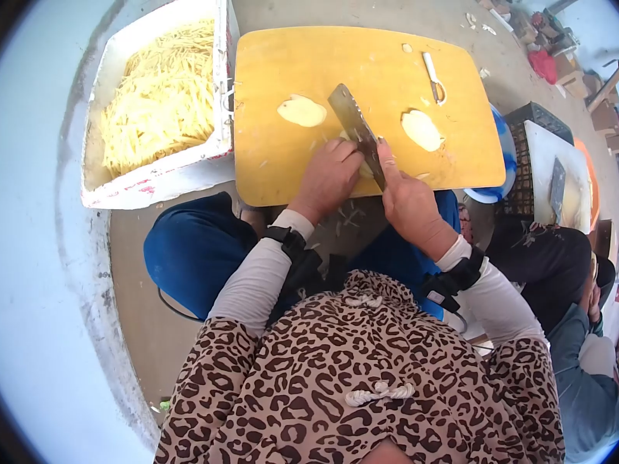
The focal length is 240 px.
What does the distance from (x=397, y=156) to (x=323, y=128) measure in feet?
0.48

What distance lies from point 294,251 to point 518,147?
2.716 ft

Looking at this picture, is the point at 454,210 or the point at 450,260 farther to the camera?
the point at 454,210

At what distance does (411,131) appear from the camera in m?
0.40

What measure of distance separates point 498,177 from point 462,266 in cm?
34.1

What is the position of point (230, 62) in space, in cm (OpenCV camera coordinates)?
(-18.2, -37.1, 40.5)

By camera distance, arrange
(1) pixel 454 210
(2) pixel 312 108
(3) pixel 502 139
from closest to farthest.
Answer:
(2) pixel 312 108, (1) pixel 454 210, (3) pixel 502 139

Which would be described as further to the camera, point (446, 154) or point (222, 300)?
point (446, 154)

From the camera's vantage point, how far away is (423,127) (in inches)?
15.36

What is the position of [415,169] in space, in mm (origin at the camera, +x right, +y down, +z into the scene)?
(198, -118, 405)

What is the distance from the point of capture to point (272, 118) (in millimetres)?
385

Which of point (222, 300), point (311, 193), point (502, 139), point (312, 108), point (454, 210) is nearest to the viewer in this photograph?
point (222, 300)

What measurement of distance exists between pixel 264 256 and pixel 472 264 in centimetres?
26.8

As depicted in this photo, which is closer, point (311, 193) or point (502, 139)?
point (311, 193)

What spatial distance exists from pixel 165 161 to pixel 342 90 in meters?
0.34

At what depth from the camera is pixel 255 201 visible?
0.39 meters

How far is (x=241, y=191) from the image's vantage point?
39.1cm

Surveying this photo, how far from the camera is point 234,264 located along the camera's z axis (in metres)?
0.30

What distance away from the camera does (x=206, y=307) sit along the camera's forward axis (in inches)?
10.75

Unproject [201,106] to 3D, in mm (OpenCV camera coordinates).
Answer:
(-240, -270, 428)

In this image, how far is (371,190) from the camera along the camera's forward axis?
0.40 metres

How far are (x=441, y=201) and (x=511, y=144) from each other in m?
0.50

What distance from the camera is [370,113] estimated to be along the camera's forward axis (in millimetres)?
395
